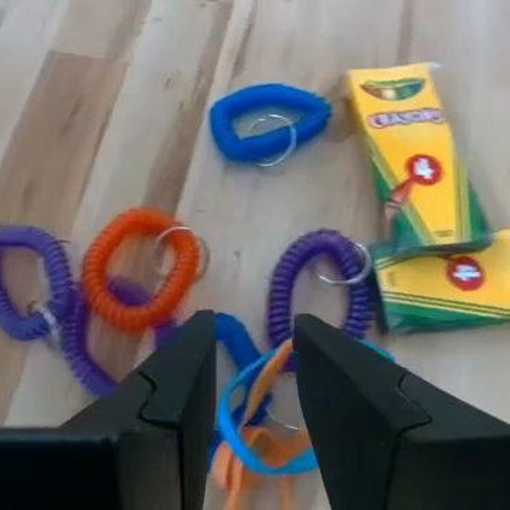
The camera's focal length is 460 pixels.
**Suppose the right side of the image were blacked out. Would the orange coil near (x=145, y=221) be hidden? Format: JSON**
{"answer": "no"}

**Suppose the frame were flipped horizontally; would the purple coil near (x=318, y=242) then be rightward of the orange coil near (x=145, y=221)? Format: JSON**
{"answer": "no"}

